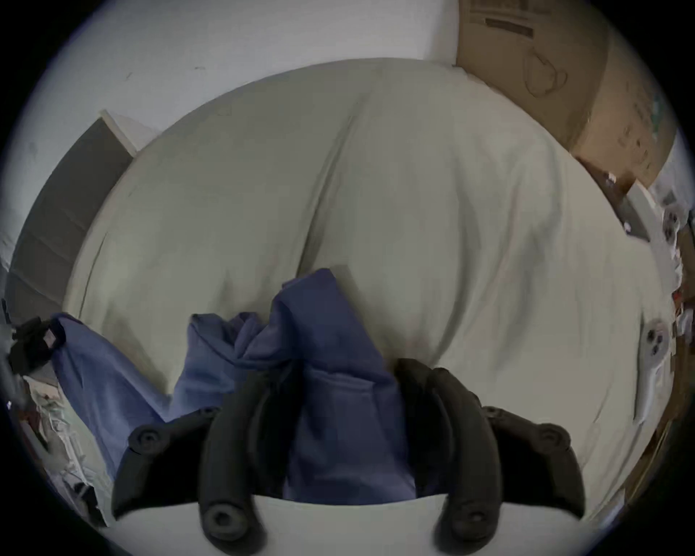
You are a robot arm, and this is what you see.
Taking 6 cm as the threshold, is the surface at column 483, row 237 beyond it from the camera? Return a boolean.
True
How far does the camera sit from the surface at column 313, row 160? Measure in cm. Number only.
15.5
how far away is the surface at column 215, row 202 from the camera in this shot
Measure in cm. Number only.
15.3
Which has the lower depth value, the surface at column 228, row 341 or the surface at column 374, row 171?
surface at column 228, row 341
